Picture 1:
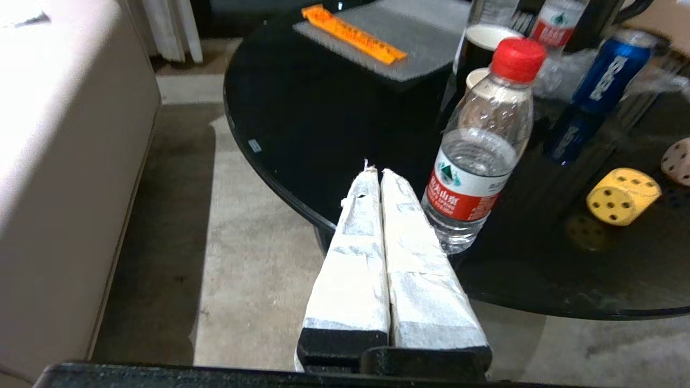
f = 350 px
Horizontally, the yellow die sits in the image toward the right.
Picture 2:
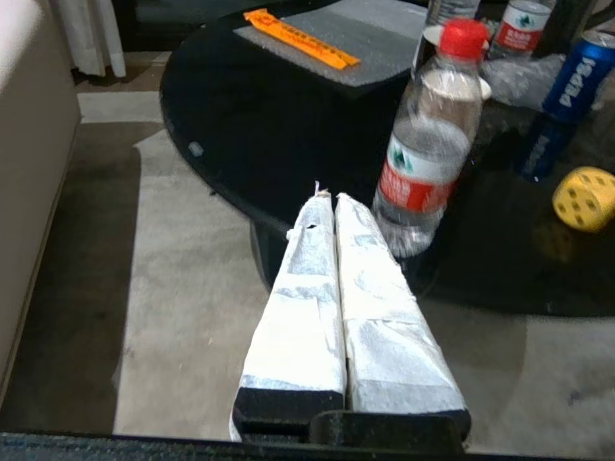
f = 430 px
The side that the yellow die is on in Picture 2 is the right.
